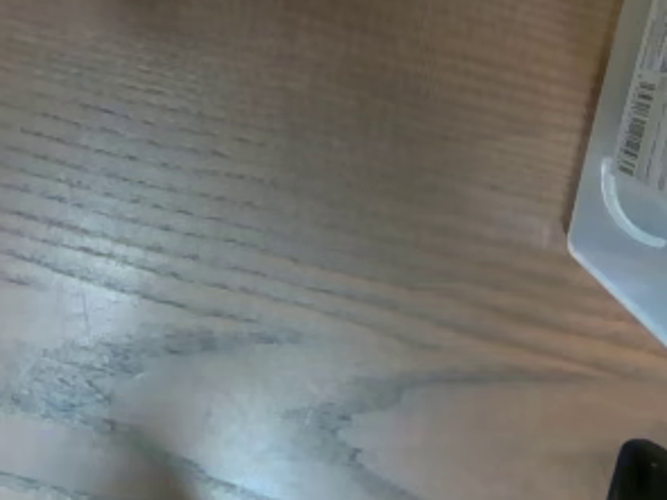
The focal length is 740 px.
Let me know whether the spot at (548, 73) is farther from the camera than 10 centimeters. -> Yes
Answer this for the image: the spot at (191, 388) closer to the camera than the spot at (130, 23)? -> No
Do you think the spot at (582, 154) or the spot at (659, 268) is closer to the camera? -> spot at (659, 268)
In this image, is the spot at (498, 446) over 43 centimeters away from the camera? -> No
What's the camera depth reading for the spot at (209, 403)? (in centimeters) No need to be exact. -> 25
